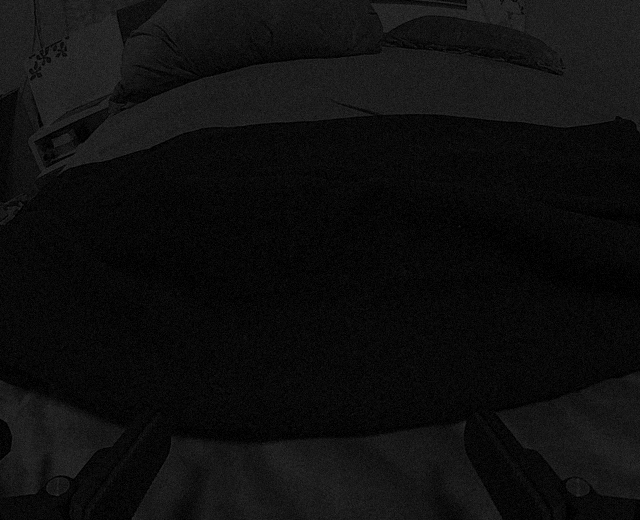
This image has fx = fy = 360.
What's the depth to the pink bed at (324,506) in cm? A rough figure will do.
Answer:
12
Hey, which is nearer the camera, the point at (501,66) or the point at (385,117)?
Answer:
point at (385,117)
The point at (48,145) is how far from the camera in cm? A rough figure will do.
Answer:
133
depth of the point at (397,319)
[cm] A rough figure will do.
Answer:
19
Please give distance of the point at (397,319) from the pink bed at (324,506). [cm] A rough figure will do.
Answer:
10
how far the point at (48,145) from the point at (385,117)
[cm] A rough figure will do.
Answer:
174
